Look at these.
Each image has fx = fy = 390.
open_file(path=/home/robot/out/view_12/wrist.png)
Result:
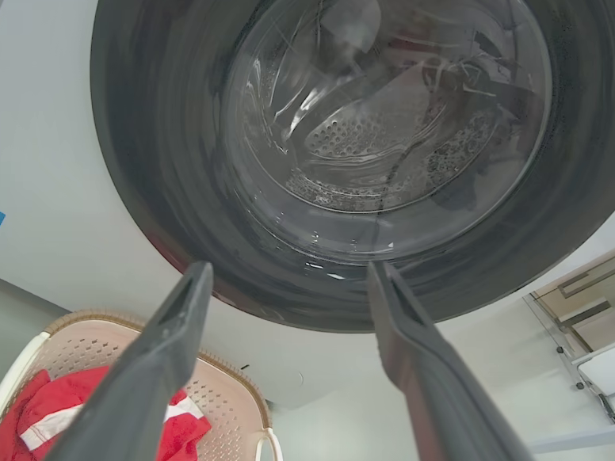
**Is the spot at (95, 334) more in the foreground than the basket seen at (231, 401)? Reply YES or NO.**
YES

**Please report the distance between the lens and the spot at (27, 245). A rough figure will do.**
It's 42cm away.

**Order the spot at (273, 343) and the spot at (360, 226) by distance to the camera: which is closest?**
The spot at (360, 226) is nearer.

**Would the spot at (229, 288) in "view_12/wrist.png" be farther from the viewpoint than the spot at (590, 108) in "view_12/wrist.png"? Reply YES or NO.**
YES

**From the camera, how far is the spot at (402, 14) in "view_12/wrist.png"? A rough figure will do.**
That's 32cm.

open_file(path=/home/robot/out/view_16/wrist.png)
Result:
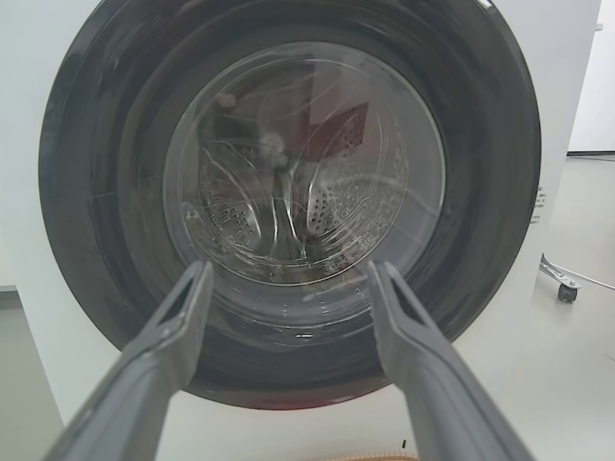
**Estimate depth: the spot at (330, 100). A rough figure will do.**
The camera is 39cm from the spot at (330, 100).

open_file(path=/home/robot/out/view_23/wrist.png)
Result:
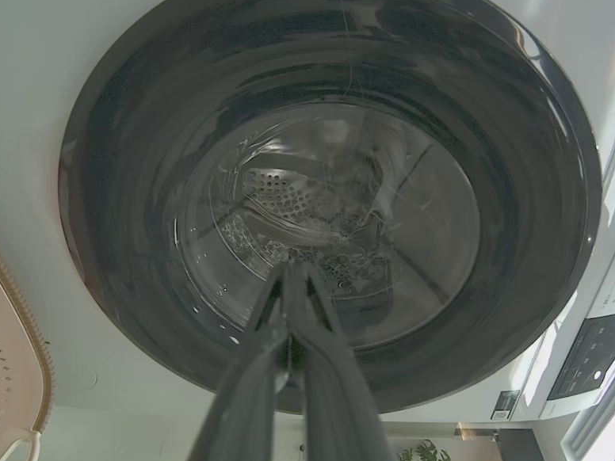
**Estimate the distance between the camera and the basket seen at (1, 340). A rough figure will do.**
I'd estimate 39cm.

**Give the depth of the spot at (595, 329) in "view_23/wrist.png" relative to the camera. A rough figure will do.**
Around 45cm.

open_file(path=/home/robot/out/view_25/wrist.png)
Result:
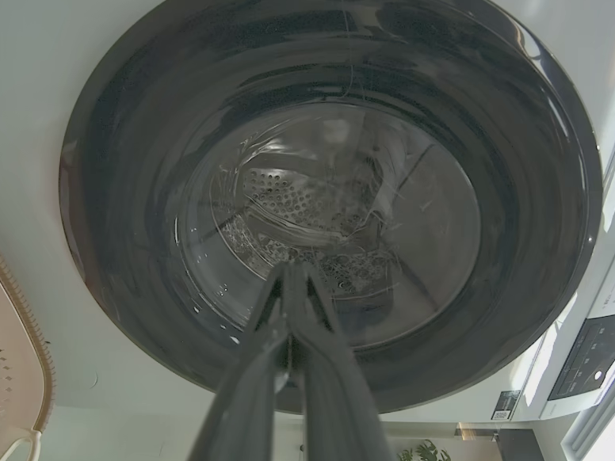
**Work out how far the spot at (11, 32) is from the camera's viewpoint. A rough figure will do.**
Close to 29cm.

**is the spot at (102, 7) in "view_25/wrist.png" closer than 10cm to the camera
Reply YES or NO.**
NO

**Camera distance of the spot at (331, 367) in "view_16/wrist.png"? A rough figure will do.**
45cm from the camera.

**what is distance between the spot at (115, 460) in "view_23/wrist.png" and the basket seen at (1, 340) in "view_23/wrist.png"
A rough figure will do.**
Just about 61cm.

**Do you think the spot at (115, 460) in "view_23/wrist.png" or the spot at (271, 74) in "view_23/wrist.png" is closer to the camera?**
The spot at (271, 74) in "view_23/wrist.png" is the nearer one.

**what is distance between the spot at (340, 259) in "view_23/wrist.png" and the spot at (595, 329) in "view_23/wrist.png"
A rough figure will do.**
Roughly 31cm in a straight line.

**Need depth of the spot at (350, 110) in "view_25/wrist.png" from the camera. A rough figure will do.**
Roughly 33cm from the viewpoint.

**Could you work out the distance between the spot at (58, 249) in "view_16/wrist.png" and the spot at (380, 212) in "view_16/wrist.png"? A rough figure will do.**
34cm or so.

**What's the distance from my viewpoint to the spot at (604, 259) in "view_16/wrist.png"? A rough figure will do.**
Roughly 150cm.

